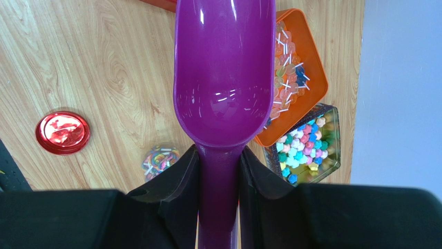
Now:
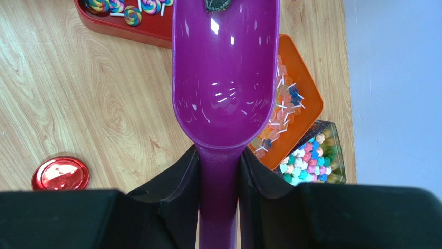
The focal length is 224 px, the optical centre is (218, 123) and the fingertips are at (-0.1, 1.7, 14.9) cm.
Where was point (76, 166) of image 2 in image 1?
[78, 122]
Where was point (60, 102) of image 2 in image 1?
[64, 57]
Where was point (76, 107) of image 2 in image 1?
[79, 64]
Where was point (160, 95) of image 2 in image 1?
[163, 60]
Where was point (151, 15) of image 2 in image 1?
out of view
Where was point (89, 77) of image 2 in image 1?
[94, 35]
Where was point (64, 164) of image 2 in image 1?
[66, 119]
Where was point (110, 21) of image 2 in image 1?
out of view
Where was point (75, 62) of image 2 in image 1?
[80, 17]
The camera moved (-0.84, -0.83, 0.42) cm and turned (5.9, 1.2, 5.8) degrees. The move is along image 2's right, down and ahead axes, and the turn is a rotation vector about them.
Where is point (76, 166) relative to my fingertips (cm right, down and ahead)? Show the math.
Match in image 1: (78, 122)
Lens distortion: small
With the camera's turn undone = (78, 122) rotated by (-5.9, -1.2, -5.8) degrees = (72, 160)
Disparity in y = 160 - 166 = -6 px, too small to triangulate
Estimated depth ≈ 30.9 cm
Right of the camera ≈ -19.8 cm
Down from the camera ≈ 6.0 cm
Offset = (right, down, depth) - fingertips = (-19.8, 6.0, 30.9) - (-0.1, 1.7, 14.9) = (-19.7, 4.3, 16.0) cm
Between the fingers? no
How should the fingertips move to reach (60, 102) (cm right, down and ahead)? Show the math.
Match in image 1: (64, 57)
Lens distortion: small
With the camera's turn undone = (64, 57) rotated by (-5.9, -1.2, -5.8) degrees = (56, 96)
Disparity in y = 96 - 102 = -6 px, too small to triangulate
Estimated depth ≈ 29.5 cm
Right of the camera ≈ -21.0 cm
Down from the camera ≈ -2.9 cm
Offset = (right, down, depth) - fingertips = (-21.0, -2.9, 29.5) - (-0.1, 1.7, 14.9) = (-20.9, -4.6, 14.6) cm
Between the fingers? no
